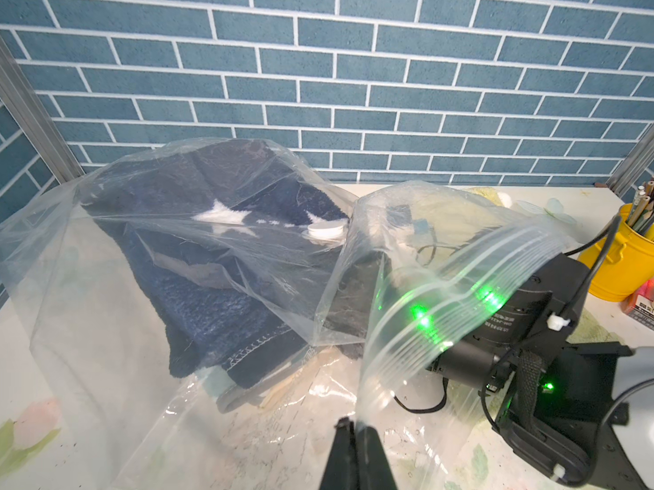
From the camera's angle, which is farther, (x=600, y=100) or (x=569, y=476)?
(x=600, y=100)

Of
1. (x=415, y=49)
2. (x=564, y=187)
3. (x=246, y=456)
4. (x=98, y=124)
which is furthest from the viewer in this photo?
(x=564, y=187)

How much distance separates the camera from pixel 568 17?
1.513 feet

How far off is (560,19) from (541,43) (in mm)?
35

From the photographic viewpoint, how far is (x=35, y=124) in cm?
53.4

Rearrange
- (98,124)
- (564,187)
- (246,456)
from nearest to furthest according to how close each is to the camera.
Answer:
(246,456)
(98,124)
(564,187)

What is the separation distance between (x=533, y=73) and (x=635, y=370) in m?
0.535

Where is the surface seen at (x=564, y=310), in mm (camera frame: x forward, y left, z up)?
(160, -138, -36)

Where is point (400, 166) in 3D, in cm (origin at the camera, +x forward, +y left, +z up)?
(63.2, -15.8, 15.4)

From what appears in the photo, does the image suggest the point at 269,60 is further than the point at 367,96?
No

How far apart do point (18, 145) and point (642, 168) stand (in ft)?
3.943

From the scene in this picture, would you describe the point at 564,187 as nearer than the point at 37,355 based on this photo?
No

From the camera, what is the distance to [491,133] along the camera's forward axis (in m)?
0.586

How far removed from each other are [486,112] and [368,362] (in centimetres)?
61.0

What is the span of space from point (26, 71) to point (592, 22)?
88.5 cm

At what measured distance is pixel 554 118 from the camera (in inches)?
22.37

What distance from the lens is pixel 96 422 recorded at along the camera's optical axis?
325 mm

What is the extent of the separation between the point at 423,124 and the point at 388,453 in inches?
20.39

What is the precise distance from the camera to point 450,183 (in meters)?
0.661

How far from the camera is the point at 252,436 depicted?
0.311 m

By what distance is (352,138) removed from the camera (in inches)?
23.19

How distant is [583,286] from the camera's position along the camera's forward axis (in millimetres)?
162

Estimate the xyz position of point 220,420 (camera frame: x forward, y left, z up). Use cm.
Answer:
(32.2, 11.2, -17.6)
